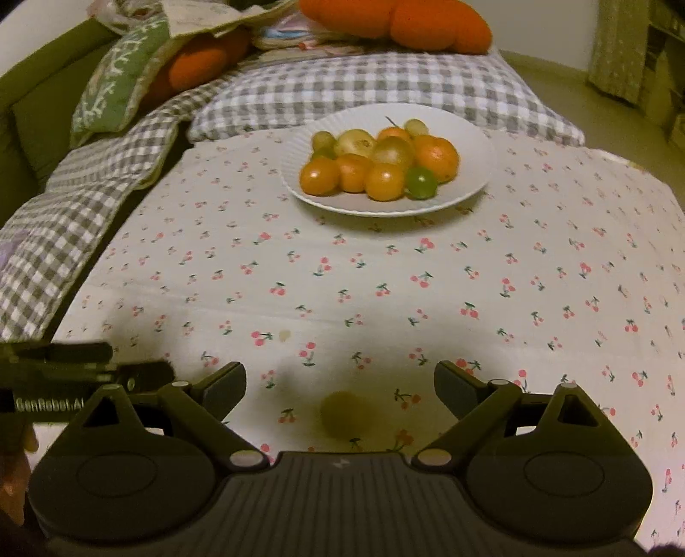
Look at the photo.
Which is closer to the camera if you compare the surface at 328,411 and the surface at 165,538?
The surface at 165,538.
Distance from camera to the surface at 308,244: does it exceed 4 inches? Write 1 for yes and 0 for no.
1
The surface at 599,191: how much farther than the surface at 412,213?
1.8 inches.
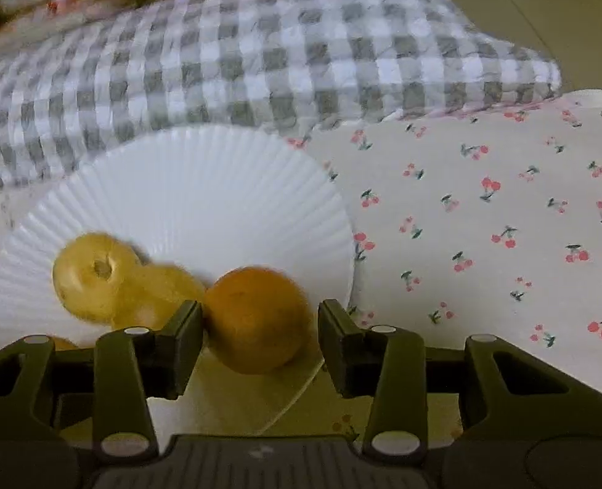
Which is closer to the camera if you compare the surface at 485,408 and the surface at 154,71?
The surface at 485,408.
Distance from camera to the surface at 565,14: does it exceed 70 inches? Write 1 for yes and 0 for no.
0
The surface at 243,48: how much farther than the surface at 403,355?
8.4 inches.
